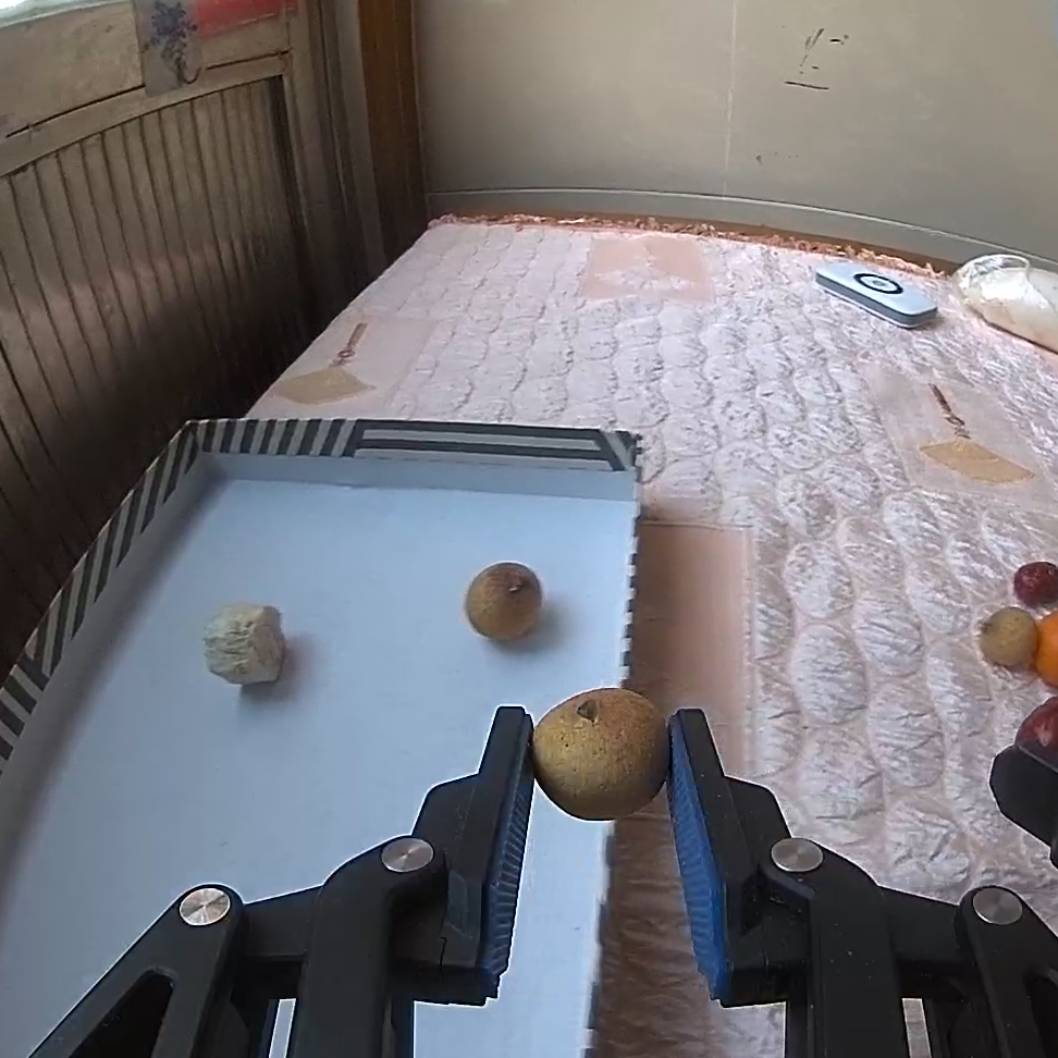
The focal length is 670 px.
Work out how far the brown round fruit at (601, 747) is from the camera's viewpoint. 105 millimeters
Tell me how wide the brown round fruit at (601, 747) is. 22 millimeters
Work out how far the tray is from the camera's viewpoint. 187 millimeters
